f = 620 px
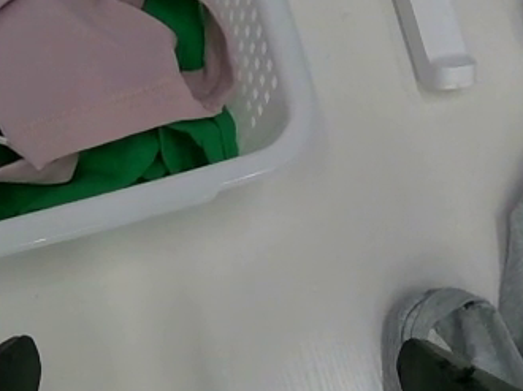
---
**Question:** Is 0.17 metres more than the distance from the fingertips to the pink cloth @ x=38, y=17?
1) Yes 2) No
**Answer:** 2

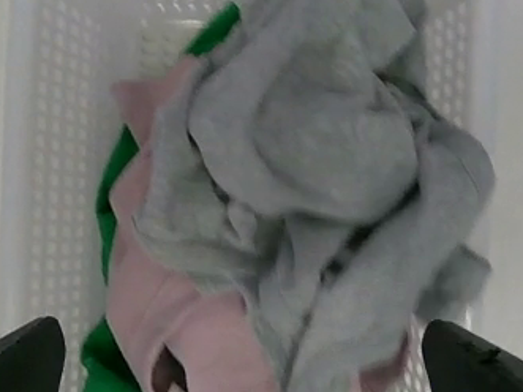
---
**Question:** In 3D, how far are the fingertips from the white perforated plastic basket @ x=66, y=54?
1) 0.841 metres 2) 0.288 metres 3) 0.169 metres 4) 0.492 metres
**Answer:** 2

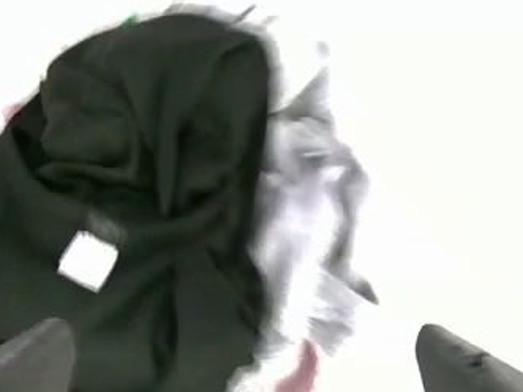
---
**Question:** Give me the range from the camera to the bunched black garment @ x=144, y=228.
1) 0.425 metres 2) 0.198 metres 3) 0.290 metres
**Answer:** 3

